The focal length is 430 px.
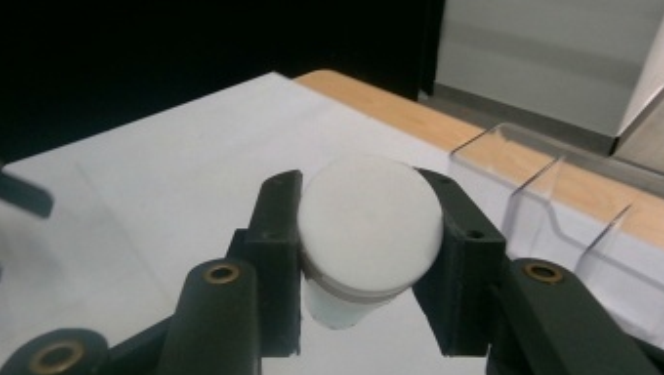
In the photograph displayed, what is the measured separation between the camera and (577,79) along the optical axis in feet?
4.934

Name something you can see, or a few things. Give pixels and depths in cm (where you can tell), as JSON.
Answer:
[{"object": "clear box", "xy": [577, 231]}, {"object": "small container", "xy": [370, 231], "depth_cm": 8.4}]

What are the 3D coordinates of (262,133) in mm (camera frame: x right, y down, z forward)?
(-80, -62, 485)

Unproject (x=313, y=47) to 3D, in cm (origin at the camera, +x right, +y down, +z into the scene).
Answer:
(-5.7, -42.2, 127.5)

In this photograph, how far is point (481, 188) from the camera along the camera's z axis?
242mm

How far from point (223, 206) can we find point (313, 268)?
317 millimetres

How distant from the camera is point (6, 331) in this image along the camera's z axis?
0.282 m

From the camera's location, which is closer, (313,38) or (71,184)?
(71,184)

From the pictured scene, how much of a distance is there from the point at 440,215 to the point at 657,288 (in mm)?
171

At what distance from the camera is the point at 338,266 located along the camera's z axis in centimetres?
8.0

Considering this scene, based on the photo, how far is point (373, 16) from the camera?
1340mm

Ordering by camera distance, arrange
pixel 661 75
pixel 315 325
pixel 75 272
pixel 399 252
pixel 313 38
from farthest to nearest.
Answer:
pixel 661 75 > pixel 313 38 > pixel 75 272 > pixel 315 325 > pixel 399 252

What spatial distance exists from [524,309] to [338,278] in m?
0.031

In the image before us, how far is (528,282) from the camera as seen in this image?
0.222 feet

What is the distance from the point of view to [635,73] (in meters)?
1.369

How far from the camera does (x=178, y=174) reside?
42.5 centimetres

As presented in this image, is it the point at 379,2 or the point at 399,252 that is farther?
the point at 379,2

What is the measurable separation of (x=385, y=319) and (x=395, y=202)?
21.5 cm
